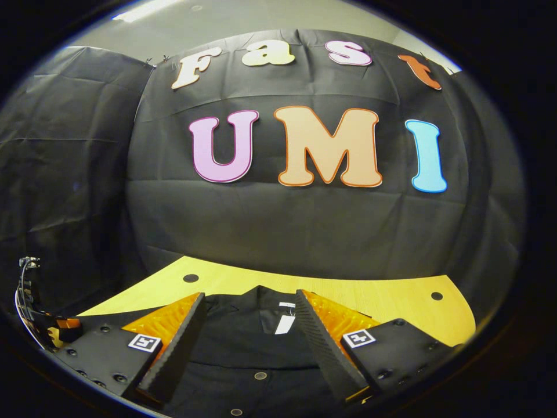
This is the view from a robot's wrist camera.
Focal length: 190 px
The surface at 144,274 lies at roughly 0.901 m from the camera.
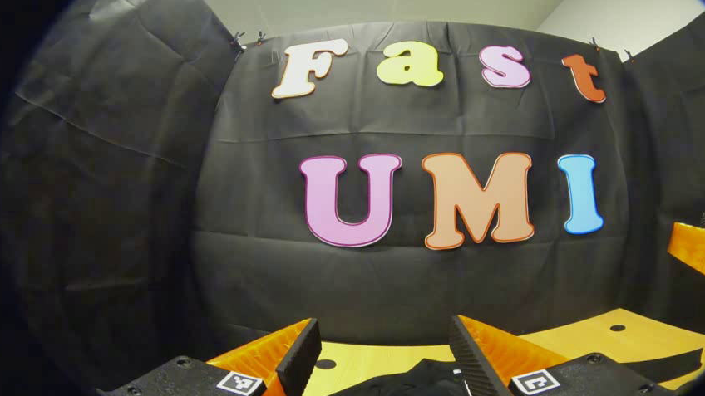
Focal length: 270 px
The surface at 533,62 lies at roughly 0.736 m from the camera.
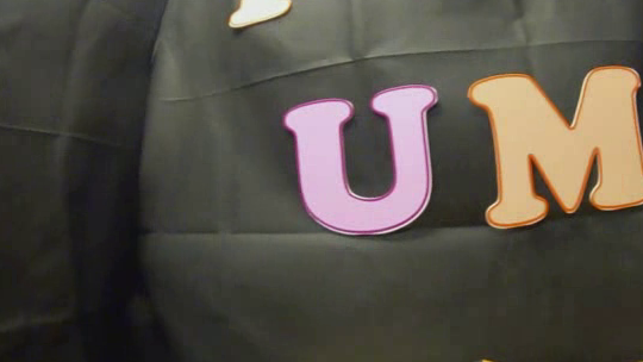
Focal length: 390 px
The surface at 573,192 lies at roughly 0.549 m from the camera.
